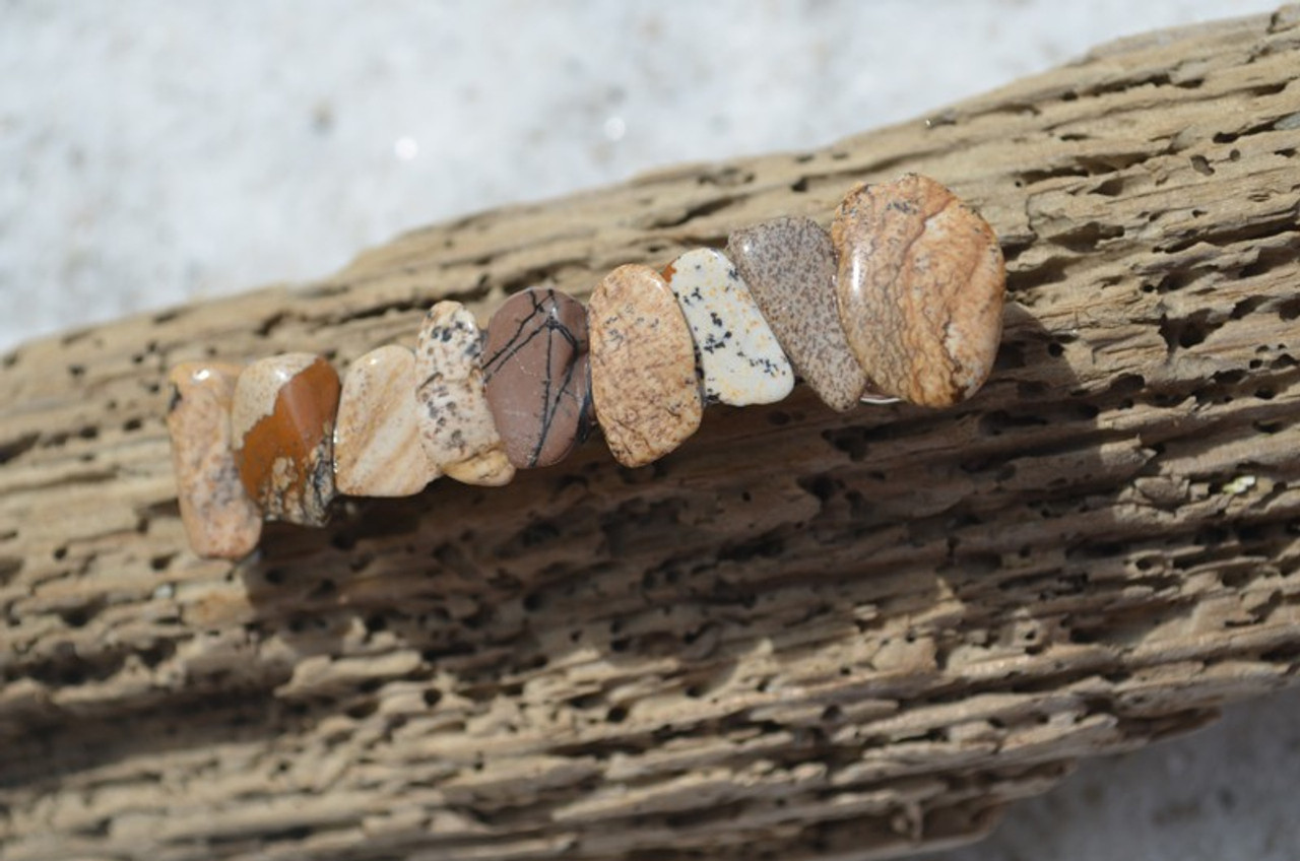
**Question:** The white speckled stone seen at (x=456, y=399): how wide, in millimeters?
**Answer:** 7 mm

**Question:** Give me the longest visible dimension of the cream colored stone seen at (x=642, y=366). (in millimeters)
**Answer:** 19 mm

**Question:** Not the length, the width: how wide is the reddish brown stone seen at (x=538, y=376), in millimeters?
**Answer:** 10 mm

**Question:** the depth at the brown stone seen at (x=919, y=289), in millimeters?
**Answer:** 188 mm

**Question:** Report the depth value at the gray speckled stone seen at (x=799, y=304). (in millimeters)
**Answer:** 193 mm

